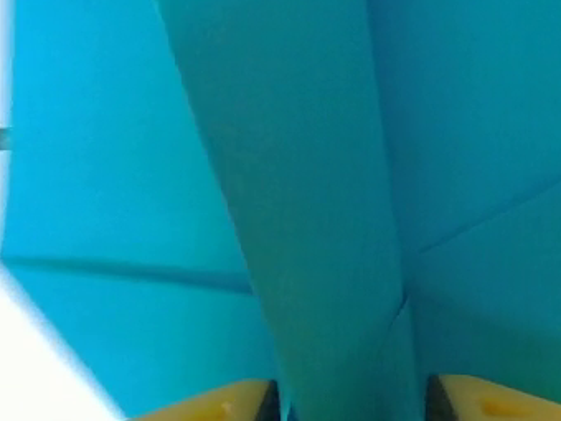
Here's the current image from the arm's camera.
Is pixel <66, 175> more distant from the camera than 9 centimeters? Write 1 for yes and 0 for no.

1

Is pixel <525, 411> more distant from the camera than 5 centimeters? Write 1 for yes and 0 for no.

1

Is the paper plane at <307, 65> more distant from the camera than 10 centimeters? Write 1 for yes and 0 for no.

0

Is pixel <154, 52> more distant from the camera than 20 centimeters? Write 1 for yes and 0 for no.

0

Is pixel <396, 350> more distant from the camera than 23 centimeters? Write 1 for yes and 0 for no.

0

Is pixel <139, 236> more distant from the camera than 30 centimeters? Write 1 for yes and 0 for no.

0

